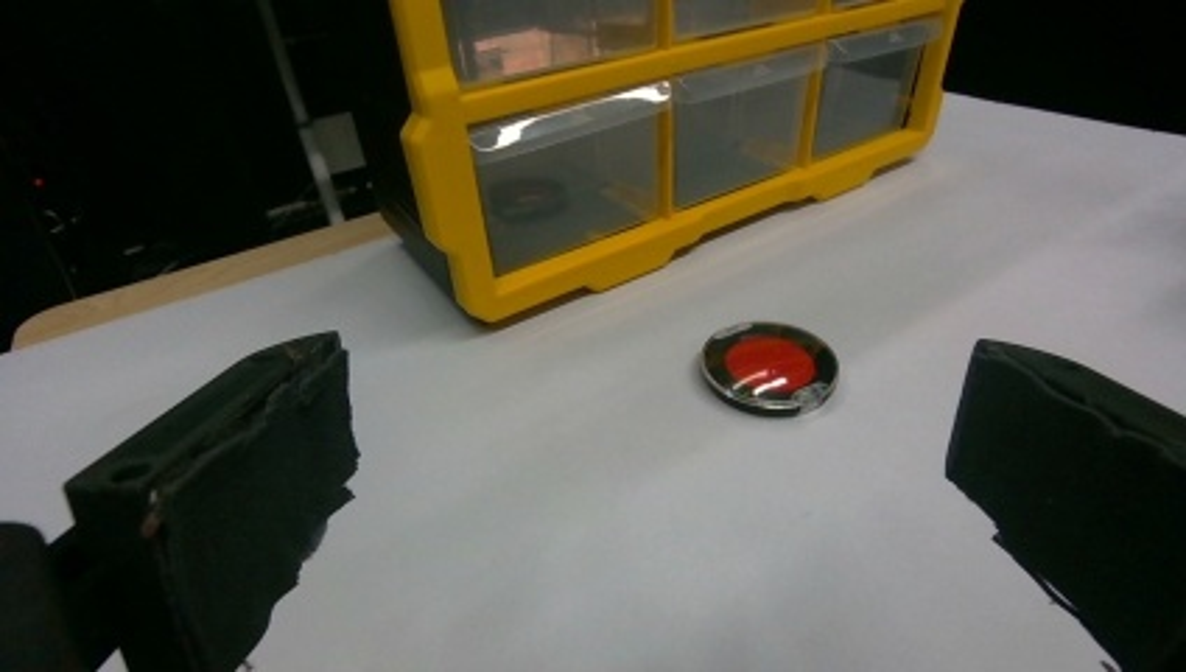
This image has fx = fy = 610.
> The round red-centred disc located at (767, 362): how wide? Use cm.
6.0
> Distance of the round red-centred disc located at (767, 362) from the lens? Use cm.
28.0
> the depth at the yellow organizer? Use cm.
30.5
